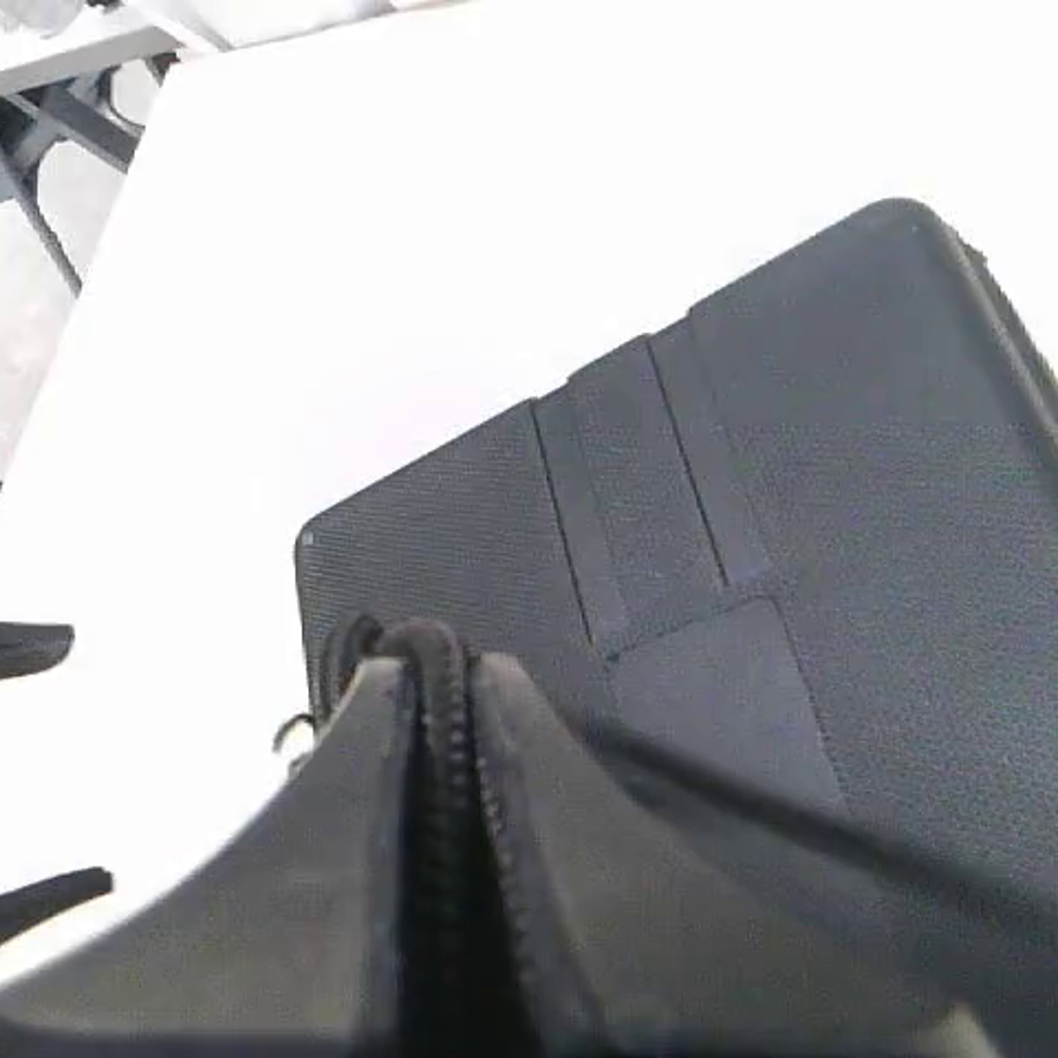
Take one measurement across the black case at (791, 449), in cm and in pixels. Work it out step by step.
Real size ~ 13.9 cm
Edges: (698, 757), (864, 211)
Size in pixels = sqrt((864 - 698)**2 + (757 - 211)**2) = 571 px
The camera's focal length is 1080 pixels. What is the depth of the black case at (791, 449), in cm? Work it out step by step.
Depth = focal length * real size / size in pixels = 1080 * 13.9 / 571 = 26.3 cm
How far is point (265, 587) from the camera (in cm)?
47.8
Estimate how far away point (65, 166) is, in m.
2.68
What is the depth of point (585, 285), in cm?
41.4
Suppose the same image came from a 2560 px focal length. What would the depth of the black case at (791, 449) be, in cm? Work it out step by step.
Depth = focal length * real size / size in pixels = 2560 * 13.9 / 571 = 62.3 cm
